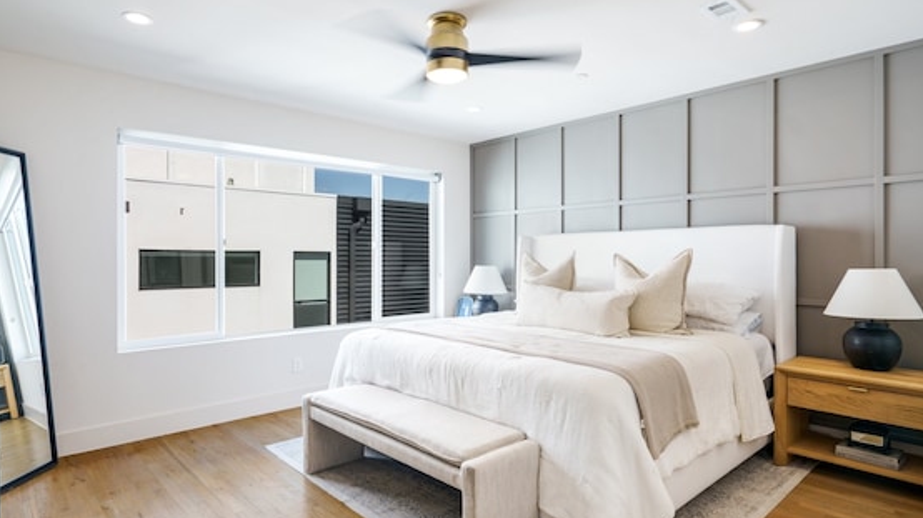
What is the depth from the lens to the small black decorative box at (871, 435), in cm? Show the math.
Opposite edges: (848, 432), (890, 439)
Real size parallel to the image plane ≈ 23.3 cm
Size in the image = √((890 - 848)² + (439 - 432)²) = 43 px
Focal length ≈ 510 px
Distance = focal length × real size / size in the image = 510 × 23.3 / 43 = 276.3 cm
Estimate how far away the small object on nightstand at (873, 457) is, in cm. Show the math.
Opposite edges: (834, 449), (904, 462)
Real size parallel to the image plane ≈ 38.5 cm
Size in the image = √((904 - 834)² + (462 - 449)²) = 71 px
Distance = focal length × real size / size in the image = 510 × 38.5 / 71 = 276.5 cm
